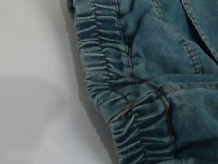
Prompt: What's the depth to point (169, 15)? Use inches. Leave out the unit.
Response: 11.4

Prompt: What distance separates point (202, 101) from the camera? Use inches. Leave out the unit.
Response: 9.7

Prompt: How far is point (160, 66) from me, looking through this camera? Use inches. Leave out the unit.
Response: 9.9

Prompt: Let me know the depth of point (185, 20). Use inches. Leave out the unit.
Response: 11.6

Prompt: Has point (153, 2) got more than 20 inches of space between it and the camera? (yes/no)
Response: no

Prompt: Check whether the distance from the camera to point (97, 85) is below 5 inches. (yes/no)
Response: no

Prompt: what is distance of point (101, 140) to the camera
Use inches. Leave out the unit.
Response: 8.6

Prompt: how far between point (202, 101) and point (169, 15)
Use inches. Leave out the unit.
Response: 3.7

